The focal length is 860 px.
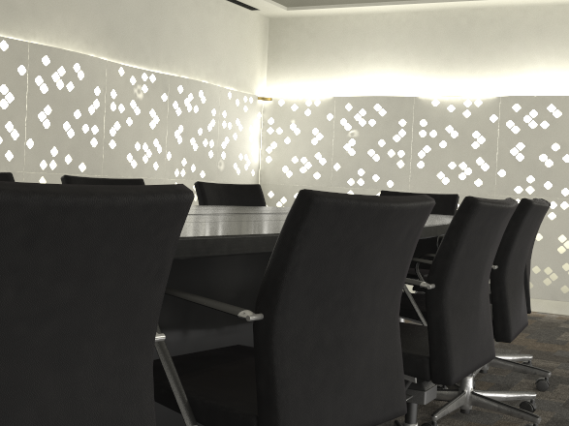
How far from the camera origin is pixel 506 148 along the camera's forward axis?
5.58 meters

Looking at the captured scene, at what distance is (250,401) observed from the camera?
1.52 metres

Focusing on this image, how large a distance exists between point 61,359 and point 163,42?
4.59m

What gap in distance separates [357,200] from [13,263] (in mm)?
657

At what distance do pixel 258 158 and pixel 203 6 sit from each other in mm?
1225

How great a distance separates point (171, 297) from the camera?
6.57 feet

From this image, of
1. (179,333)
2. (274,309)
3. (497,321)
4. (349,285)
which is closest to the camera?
(274,309)

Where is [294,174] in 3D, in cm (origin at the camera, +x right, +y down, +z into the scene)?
(7, -28, 630)

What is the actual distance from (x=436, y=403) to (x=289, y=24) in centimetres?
404

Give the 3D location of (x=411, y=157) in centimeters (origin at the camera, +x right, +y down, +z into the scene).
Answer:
(87, -38, 589)

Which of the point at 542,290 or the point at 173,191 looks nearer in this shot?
the point at 173,191

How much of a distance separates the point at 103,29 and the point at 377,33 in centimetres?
212

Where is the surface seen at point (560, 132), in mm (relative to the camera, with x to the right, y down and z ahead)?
(1756, -514, 5418)

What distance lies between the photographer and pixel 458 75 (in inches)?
231

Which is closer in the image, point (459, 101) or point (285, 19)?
point (459, 101)

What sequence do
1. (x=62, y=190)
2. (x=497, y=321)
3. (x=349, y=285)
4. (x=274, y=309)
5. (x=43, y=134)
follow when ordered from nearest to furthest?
(x=62, y=190), (x=274, y=309), (x=349, y=285), (x=497, y=321), (x=43, y=134)

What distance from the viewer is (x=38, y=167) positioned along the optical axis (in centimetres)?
446

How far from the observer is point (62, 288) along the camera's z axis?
3.25 feet

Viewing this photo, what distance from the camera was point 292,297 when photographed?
143 cm

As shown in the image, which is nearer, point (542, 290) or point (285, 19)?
point (542, 290)

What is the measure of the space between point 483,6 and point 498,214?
157 inches

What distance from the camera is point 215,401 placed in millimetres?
1512

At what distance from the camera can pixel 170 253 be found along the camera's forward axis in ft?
3.68
